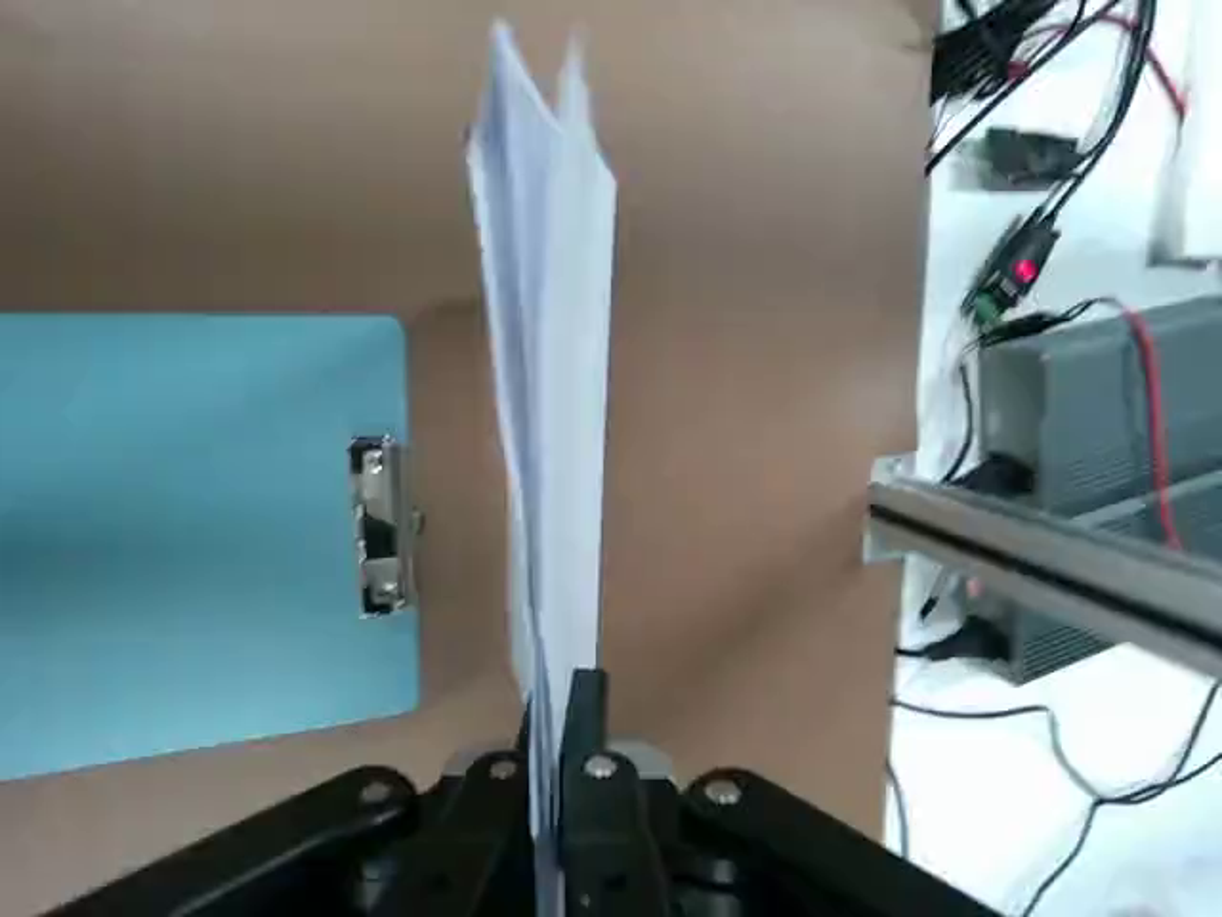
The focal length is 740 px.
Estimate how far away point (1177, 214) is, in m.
0.56
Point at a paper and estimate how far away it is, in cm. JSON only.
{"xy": [541, 176], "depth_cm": 11.5}
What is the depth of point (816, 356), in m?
0.48
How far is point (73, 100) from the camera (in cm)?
31.7
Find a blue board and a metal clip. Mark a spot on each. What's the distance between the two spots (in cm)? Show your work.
Blue board: at (180, 597), depth ≈ 36.9 cm
Metal clip: at (375, 457), depth ≈ 38.9 cm
Offset across the image ≈ 11.6 cm
Depth offset = 38.9 − 36.9 = 2.0 cm
Distance = √(offset across the image² + depth offset²) = √(11.6² + 2.0²) = 11.8 cm
